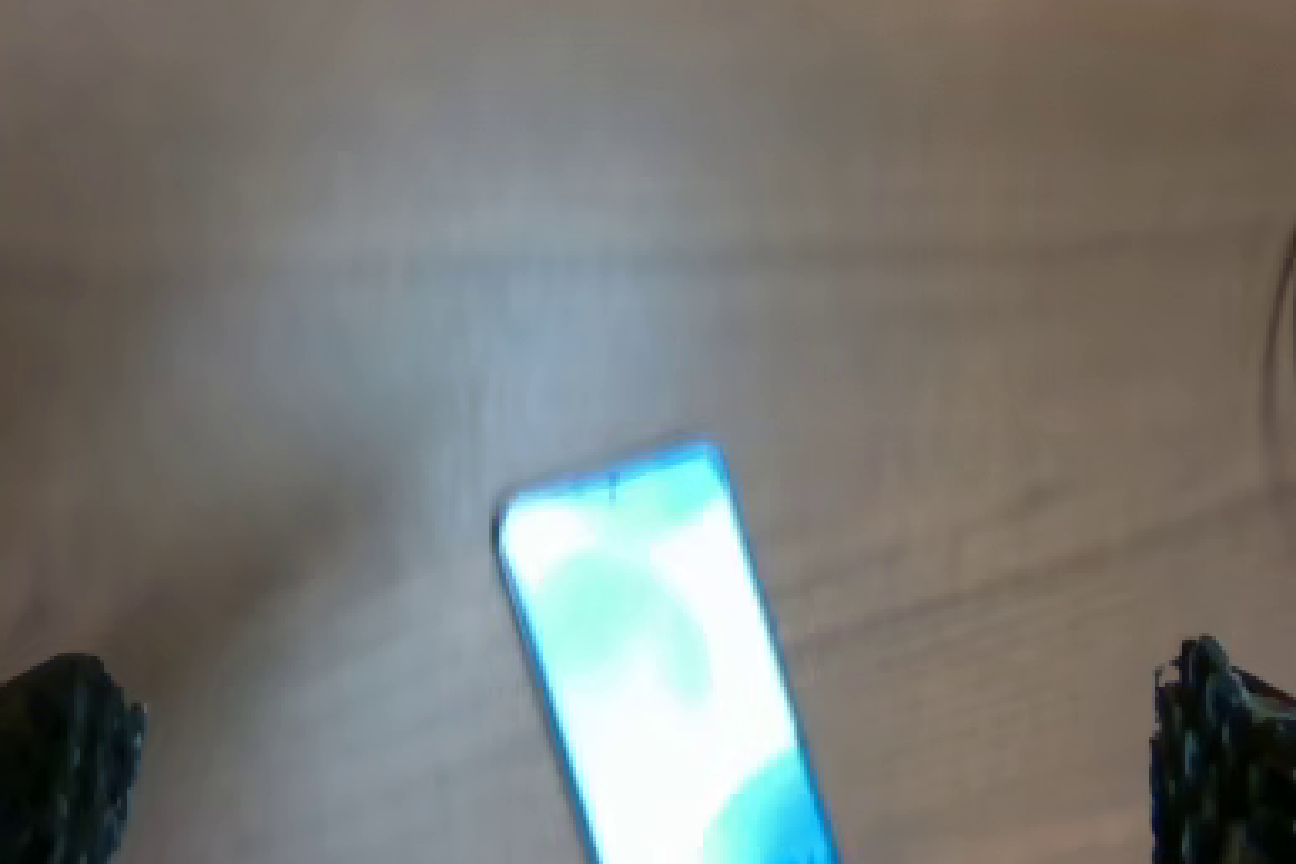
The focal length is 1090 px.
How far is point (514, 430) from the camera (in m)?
0.335
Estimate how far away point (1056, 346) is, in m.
0.405
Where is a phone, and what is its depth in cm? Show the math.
Pixel: (617, 540)
Edges: (557, 739), (783, 674)
Apparent size = √((783 - 557)² + (739 - 674)²) = 235 px
Physical size ≈ 7.4 cm
Distance from the camera = focal length · physical size / apparent size = 1090 · 7.4 / 235 = 34.3 cm
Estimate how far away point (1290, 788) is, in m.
0.077
